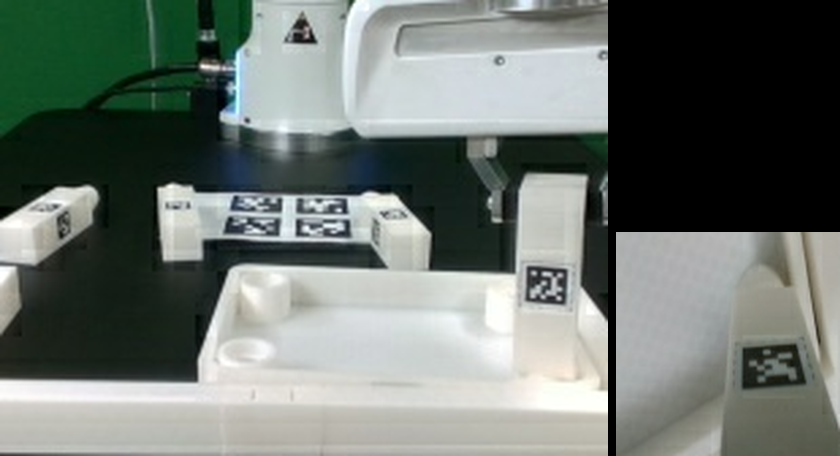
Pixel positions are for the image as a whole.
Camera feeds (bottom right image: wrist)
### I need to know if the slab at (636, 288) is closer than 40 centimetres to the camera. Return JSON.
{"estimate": true}

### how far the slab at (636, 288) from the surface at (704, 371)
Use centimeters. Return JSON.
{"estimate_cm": 4.5}

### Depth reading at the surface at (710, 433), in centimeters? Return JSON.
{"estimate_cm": 17.2}

